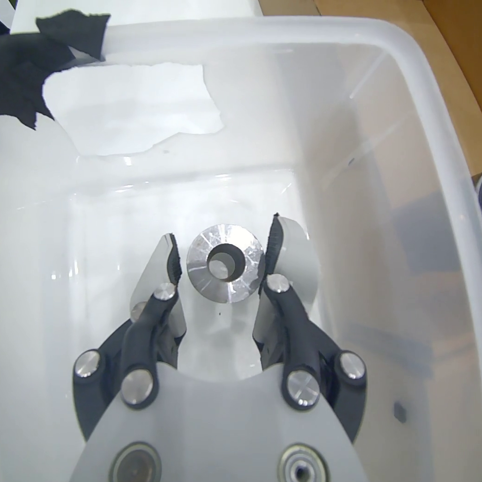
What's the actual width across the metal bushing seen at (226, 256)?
1.4 inches
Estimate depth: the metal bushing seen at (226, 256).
4.3 inches
